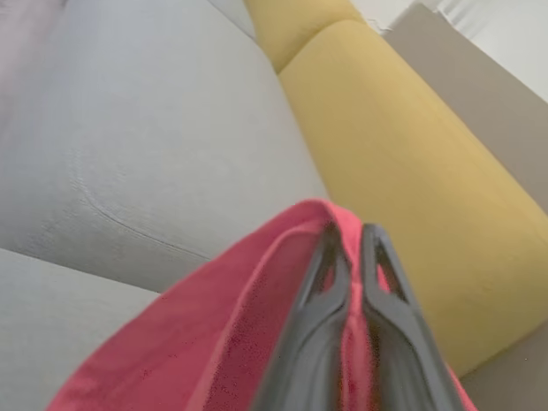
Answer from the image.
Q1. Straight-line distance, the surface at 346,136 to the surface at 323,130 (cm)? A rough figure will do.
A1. Approx. 10cm.

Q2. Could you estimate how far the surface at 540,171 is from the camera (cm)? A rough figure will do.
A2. Approx. 100cm.

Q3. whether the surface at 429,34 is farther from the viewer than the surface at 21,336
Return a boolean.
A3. True

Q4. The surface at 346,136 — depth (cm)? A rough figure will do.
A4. Approx. 113cm.

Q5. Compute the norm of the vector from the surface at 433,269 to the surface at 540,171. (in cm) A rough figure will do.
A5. Approx. 49cm.

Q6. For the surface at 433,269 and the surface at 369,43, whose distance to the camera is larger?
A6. The surface at 369,43.

